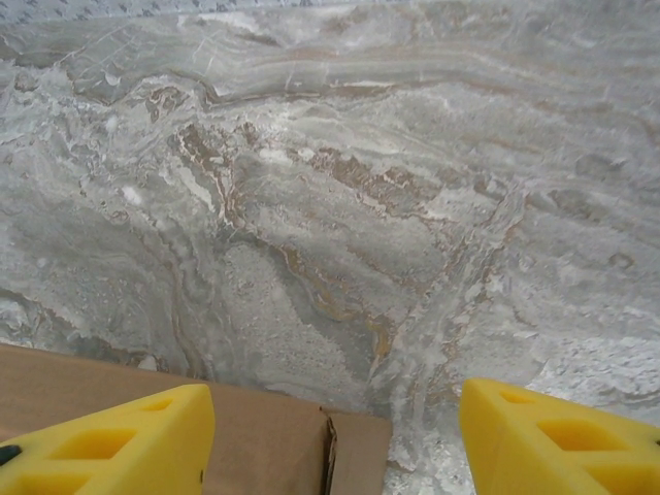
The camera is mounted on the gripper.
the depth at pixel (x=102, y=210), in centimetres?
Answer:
41.4 cm
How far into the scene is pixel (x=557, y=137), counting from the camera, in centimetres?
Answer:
32.7 cm
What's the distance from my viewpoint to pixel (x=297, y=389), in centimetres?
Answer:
30.3 cm
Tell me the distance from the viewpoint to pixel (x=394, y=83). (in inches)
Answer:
15.2 in
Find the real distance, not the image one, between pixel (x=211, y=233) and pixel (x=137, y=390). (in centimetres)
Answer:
22.8 cm
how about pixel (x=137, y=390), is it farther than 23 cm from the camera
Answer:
no
